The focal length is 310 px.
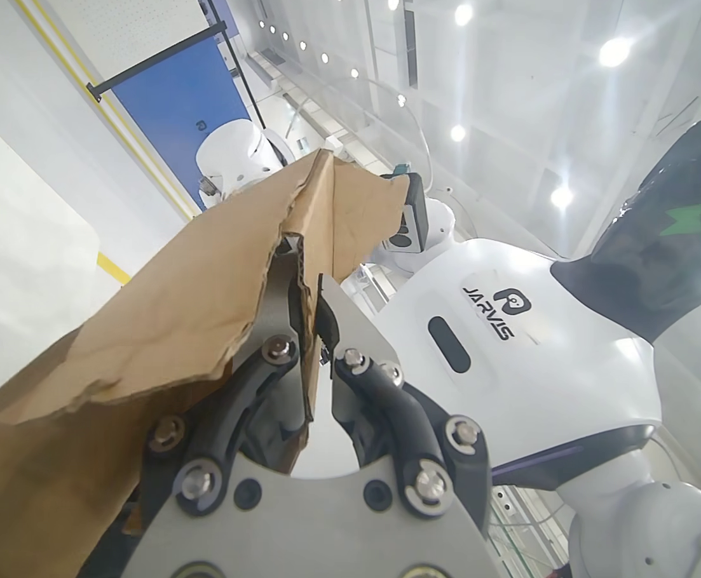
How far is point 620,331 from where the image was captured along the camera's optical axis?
0.324m

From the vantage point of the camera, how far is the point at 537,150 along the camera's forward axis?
4.055 m

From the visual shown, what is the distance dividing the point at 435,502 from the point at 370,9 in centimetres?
619.4

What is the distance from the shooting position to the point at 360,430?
8.5 cm

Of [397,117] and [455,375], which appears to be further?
[397,117]

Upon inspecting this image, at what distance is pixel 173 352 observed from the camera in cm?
6.6

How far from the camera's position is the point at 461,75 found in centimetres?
419.1

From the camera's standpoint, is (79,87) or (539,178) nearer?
(79,87)

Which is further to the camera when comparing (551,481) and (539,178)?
(539,178)

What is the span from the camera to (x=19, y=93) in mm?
1265

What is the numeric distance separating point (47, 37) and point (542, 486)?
3192mm

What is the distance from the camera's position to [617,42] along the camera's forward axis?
9.277ft

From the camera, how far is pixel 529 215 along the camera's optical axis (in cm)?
464.0

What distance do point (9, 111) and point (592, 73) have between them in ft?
15.863

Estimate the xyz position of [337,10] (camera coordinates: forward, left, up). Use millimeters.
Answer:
(4833, 197, 4724)

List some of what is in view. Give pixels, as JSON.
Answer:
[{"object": "carton", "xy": [182, 335]}]

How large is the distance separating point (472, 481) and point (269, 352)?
0.057 m

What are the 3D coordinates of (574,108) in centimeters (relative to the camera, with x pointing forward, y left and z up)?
(348.0, -253.6, 203.3)
